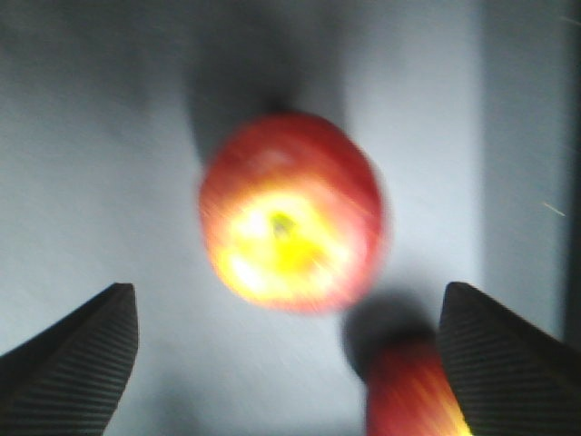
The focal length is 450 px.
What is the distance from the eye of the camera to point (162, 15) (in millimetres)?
192

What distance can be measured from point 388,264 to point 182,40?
14.8cm

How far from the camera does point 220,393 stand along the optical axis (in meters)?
0.25

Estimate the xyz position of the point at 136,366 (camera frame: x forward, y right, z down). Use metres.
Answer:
(0.272, -0.092, 0.099)

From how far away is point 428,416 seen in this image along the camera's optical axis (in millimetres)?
190

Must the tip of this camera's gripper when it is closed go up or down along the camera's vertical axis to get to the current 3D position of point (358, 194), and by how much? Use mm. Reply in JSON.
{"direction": "up", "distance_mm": 33}

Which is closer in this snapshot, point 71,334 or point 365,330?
point 71,334

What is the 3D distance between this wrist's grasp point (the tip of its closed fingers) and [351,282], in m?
0.04

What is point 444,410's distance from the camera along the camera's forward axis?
190 millimetres

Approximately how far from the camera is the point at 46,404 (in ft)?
0.25

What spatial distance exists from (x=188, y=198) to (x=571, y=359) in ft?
0.57

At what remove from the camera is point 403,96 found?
0.675 ft

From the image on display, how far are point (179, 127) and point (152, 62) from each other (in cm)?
3.0

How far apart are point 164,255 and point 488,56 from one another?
17.9 centimetres

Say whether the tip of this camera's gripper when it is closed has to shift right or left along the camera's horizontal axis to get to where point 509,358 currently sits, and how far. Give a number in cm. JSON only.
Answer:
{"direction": "right", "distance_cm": 4.3}

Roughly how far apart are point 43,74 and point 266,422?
217 millimetres

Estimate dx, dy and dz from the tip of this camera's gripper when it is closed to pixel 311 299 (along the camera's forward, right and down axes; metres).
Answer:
(0.036, 0.008, 0.004)

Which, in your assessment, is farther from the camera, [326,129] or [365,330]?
[365,330]

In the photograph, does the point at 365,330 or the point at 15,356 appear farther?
the point at 365,330

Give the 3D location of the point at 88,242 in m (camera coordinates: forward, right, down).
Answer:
(0.224, -0.100, 0.020)

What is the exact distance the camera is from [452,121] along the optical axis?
8.28 inches

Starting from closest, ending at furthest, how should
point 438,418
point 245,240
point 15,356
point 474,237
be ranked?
1. point 15,356
2. point 245,240
3. point 438,418
4. point 474,237

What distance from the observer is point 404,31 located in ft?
0.65

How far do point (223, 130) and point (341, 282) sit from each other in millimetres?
97

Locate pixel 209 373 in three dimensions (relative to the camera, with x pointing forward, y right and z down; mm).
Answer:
(249, -44, 95)

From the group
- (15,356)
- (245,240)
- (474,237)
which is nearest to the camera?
(15,356)

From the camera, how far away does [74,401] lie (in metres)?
0.09
